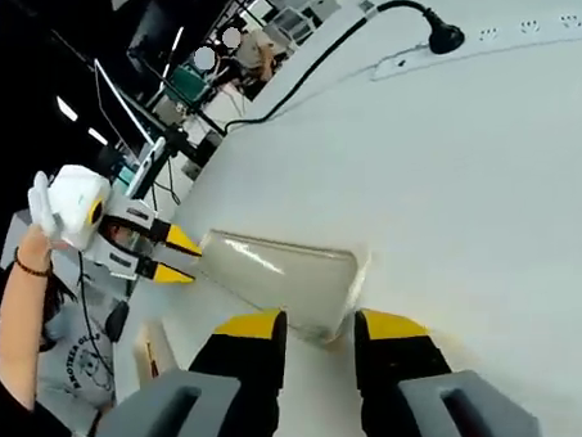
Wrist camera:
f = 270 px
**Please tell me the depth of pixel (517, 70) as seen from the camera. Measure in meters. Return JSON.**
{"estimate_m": 0.115}

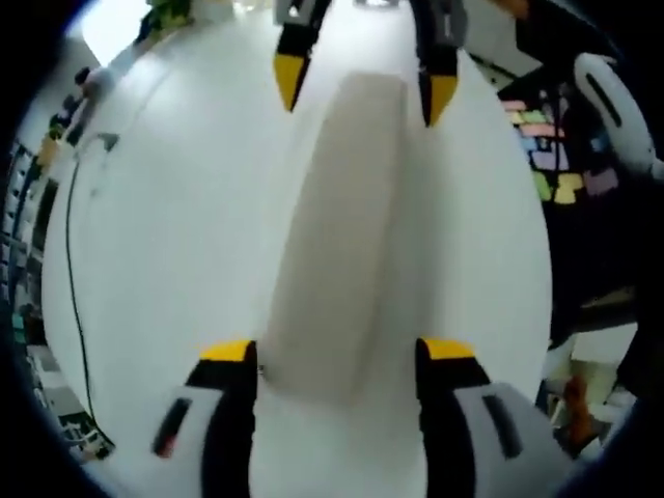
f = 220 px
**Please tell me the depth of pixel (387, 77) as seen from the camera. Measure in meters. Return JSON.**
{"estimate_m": 0.176}

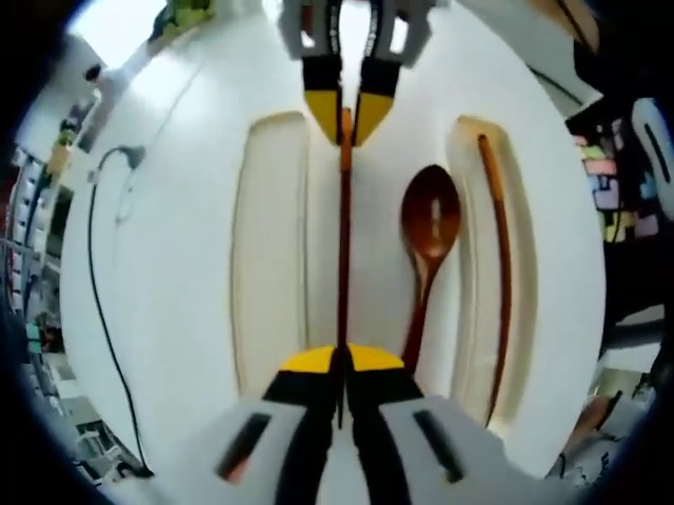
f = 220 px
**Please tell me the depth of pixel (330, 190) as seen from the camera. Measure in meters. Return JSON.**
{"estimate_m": 0.145}

